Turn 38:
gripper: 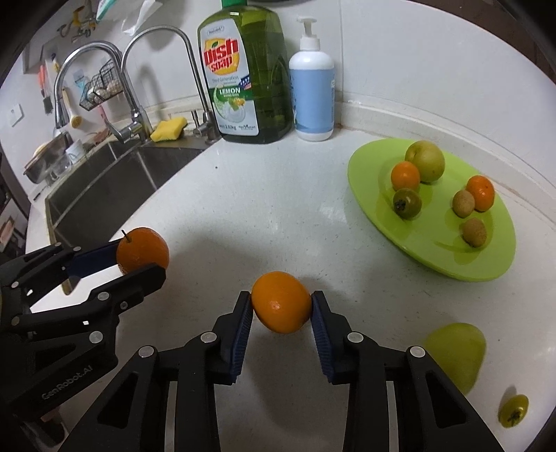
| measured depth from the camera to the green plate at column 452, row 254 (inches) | 5.5 |
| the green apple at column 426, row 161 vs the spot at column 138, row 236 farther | green apple at column 426, row 161 |
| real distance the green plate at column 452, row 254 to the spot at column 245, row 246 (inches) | 7.1 |
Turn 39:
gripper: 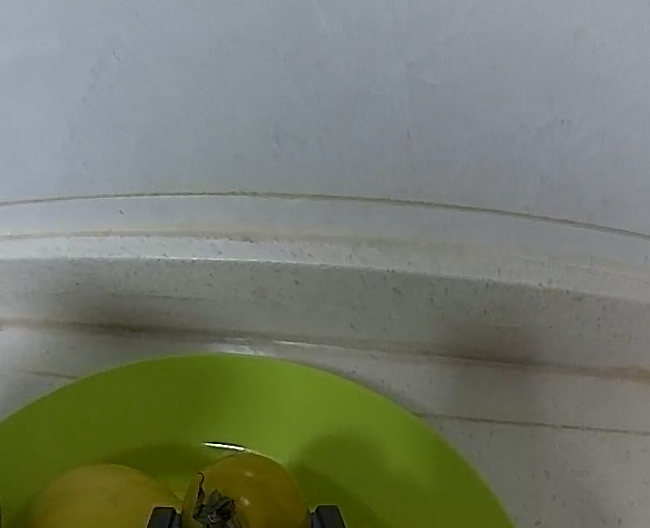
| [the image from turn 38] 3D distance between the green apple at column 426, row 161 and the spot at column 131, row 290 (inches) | 10.9 |
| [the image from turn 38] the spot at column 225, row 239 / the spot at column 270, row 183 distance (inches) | 3.4 |
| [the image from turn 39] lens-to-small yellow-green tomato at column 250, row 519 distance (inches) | 3.9 |
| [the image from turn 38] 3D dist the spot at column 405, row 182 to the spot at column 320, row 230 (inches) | 4.0 |
